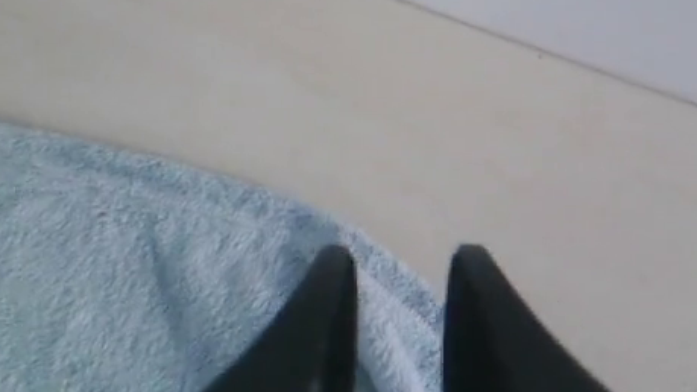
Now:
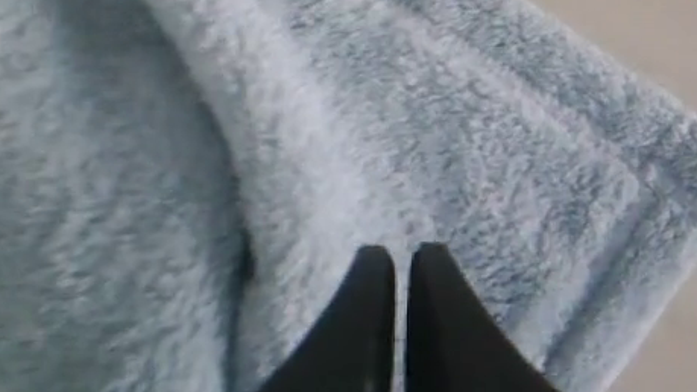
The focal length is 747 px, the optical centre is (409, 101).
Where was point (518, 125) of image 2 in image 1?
out of view
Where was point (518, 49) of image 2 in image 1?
hidden
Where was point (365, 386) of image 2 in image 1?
on the gripper
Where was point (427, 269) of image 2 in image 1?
on the gripper
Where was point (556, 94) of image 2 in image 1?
out of view
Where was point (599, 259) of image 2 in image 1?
out of view
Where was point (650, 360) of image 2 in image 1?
out of view
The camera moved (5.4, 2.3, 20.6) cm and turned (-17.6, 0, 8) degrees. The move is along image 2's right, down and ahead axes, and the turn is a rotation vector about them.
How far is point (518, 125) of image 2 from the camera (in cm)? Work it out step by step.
In image 1: out of view, so can't triangulate
Depth ≈ 17.8 cm
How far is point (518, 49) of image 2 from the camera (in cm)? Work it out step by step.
In image 1: hidden, so can't triangulate
Depth ≈ 17.9 cm
